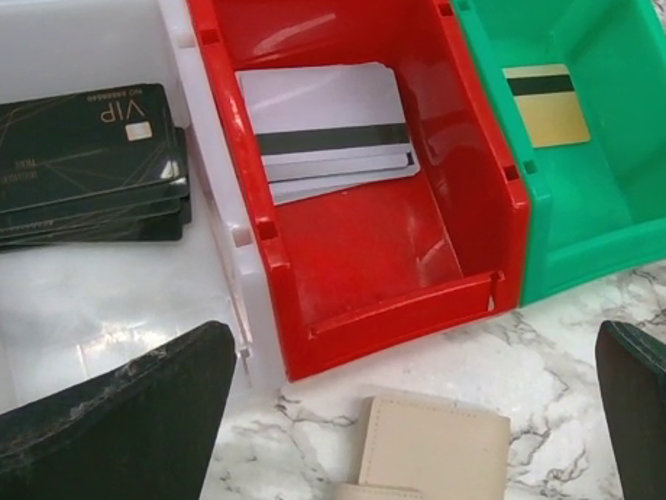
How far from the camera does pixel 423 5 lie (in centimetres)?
31.0

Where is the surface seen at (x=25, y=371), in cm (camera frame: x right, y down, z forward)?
(-13.4, 5.4, 30.6)

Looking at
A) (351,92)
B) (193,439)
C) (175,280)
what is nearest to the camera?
(193,439)

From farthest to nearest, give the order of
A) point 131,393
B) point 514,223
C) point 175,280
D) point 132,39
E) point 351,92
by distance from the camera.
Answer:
point 351,92, point 175,280, point 132,39, point 514,223, point 131,393

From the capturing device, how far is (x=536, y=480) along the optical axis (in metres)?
0.317

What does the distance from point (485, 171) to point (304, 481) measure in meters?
0.171

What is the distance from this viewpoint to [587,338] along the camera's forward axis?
0.344 metres

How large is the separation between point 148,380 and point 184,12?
211 mm

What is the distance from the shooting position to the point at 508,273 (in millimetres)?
296

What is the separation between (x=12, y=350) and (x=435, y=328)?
0.191 m

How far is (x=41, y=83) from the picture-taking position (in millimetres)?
317

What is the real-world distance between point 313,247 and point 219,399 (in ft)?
0.645

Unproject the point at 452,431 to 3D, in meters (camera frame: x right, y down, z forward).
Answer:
(0.059, 0.089, 0.301)

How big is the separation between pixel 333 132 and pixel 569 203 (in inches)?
5.83

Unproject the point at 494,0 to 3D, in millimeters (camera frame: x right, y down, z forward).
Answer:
(91, -141, 344)

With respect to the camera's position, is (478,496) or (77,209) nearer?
(478,496)

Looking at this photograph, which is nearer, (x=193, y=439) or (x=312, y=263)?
(x=193, y=439)

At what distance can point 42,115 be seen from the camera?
0.326m

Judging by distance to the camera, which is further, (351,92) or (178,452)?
(351,92)

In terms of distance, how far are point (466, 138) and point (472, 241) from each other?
0.055 m

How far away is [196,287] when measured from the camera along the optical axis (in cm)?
32.6

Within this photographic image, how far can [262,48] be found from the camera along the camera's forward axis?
333 millimetres

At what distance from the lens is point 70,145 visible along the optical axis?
1.061 ft
